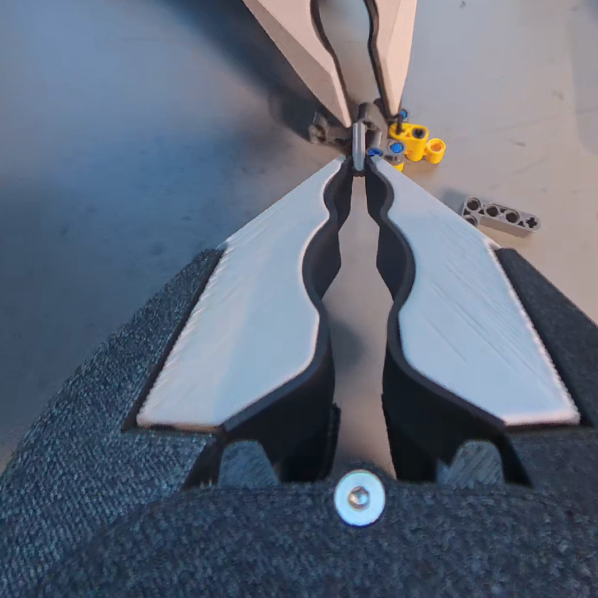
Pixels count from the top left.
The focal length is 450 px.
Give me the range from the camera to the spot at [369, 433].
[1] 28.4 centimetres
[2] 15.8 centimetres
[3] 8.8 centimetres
[2]
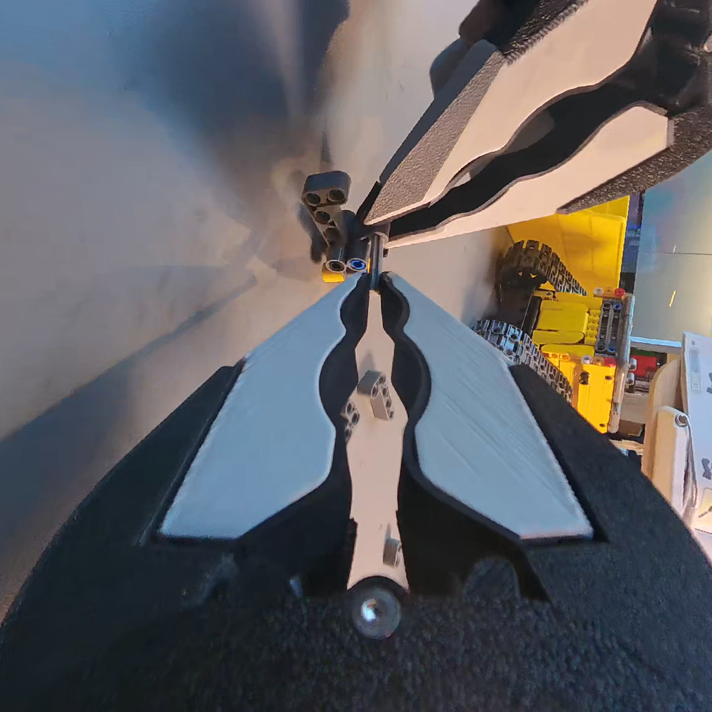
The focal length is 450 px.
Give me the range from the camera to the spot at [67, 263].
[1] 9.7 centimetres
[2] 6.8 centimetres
[1]
